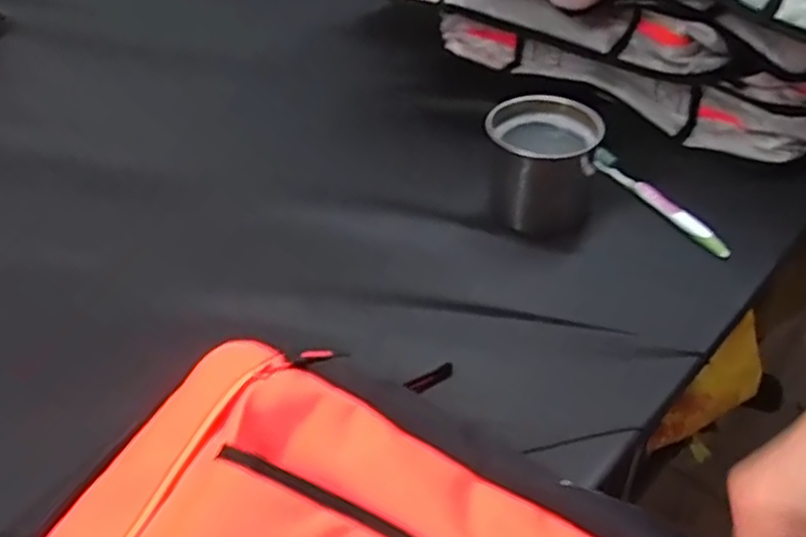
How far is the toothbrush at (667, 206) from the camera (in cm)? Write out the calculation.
Opposite edges: (594, 154), (729, 257)
True size parallel to the image plane ≈ 17.2 cm
Apparent size = sqrt((729 - 594)^2 + (257 - 154)^2) = 170 px
Focal length ≈ 700 px
Distance from the camera = focal length * true size / apparent size = 700 * 17.2 / 170 = 70.8 cm
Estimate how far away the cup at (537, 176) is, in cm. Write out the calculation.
Opposite edges: (544, 94), (544, 239)
True size parallel to the image plane ≈ 14.0 cm
Apparent size = 239 - 94 = 145 px
Distance from the camera = focal length * true size / apparent size = 700 * 14.0 / 145 = 67.6 cm
